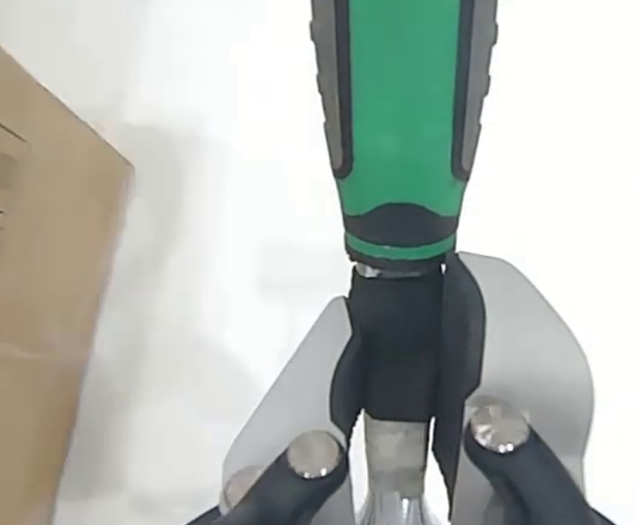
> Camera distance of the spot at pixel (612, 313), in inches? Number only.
12.9
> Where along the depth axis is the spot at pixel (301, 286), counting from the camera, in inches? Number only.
13.9
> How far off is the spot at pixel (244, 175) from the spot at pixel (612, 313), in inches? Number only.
9.5
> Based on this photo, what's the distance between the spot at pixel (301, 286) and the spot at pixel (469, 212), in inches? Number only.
4.4
